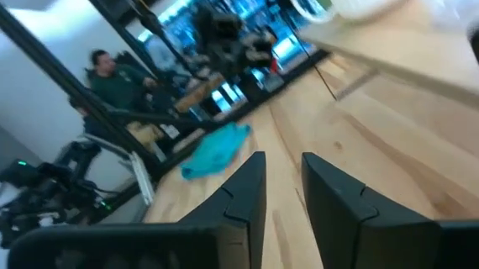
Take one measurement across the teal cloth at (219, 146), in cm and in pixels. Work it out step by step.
True size ≈ 16.8 cm
Opposite edges: (193, 178), (238, 125)
Size in the image = √((238 − 193)² + (178 − 125)²) = 70 px
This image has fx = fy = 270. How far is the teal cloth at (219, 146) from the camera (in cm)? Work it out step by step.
Distance = focal length × true size ÷ size in the image = 270 × 16.8 ÷ 70 = 64.8 cm
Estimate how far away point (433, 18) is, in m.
0.20
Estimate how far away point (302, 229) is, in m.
0.32
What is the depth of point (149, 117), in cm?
73.6
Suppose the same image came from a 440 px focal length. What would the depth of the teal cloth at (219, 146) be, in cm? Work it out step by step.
Distance = focal length × true size ÷ size in the image = 440 × 16.8 ÷ 70 = 105.6 cm
